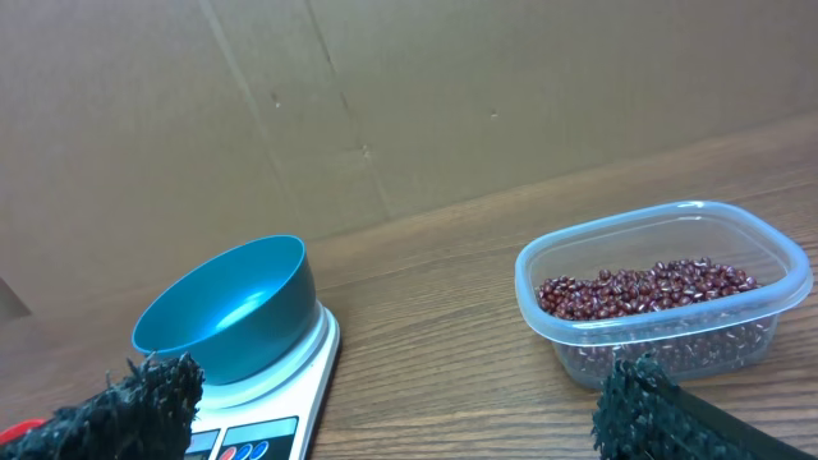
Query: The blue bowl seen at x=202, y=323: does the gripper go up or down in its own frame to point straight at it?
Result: down
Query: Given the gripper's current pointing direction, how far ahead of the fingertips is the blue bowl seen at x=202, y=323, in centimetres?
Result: 28.3
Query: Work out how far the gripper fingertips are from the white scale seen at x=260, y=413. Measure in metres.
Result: 0.297
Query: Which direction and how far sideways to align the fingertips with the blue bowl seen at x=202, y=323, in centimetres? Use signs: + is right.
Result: -21.7
